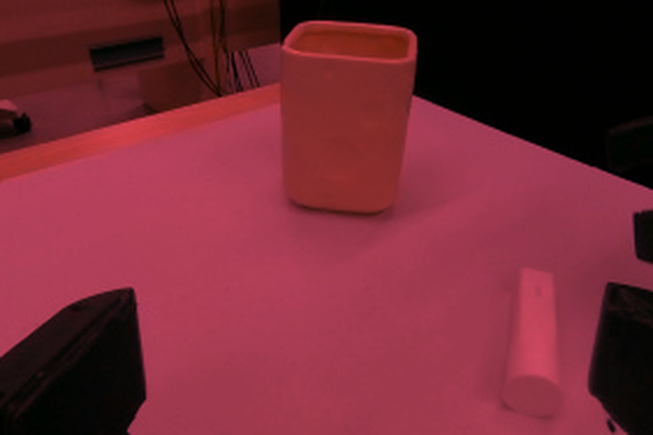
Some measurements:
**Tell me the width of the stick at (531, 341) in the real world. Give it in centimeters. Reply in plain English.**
Approximately 2.2 centimetres.

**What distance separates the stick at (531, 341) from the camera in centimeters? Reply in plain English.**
I'd say 24.1 centimetres.

